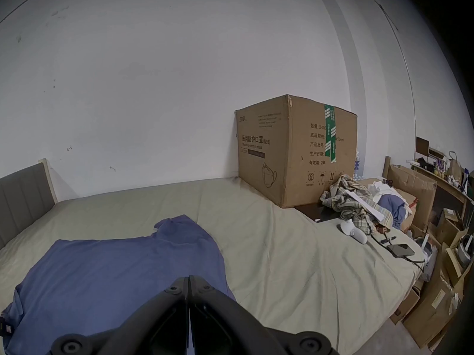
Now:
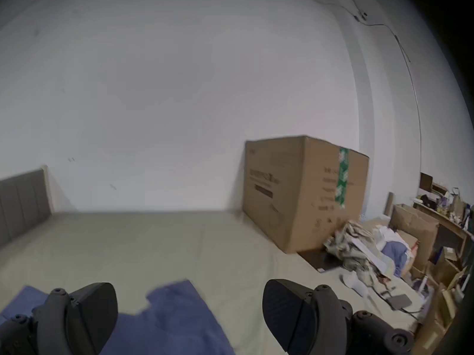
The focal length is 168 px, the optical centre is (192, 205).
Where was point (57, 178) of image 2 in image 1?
[58, 168]
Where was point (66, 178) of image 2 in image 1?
[66, 166]
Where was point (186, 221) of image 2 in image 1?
[185, 192]
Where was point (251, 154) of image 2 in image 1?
[241, 121]
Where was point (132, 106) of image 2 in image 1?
[122, 89]
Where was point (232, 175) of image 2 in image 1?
[226, 143]
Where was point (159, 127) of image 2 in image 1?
[150, 105]
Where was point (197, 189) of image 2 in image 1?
[193, 160]
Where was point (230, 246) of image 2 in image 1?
[228, 207]
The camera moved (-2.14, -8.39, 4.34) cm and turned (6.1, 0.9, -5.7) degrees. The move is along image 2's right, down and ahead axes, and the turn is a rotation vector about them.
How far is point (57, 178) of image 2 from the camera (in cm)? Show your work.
In image 1: (58, 168)
Lens distortion: too large to triangulate
Depth by eye ≈ 101.2 cm
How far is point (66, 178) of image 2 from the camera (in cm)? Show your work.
In image 1: (66, 166)
Lens distortion: too large to triangulate
Depth by eye ≈ 102.2 cm
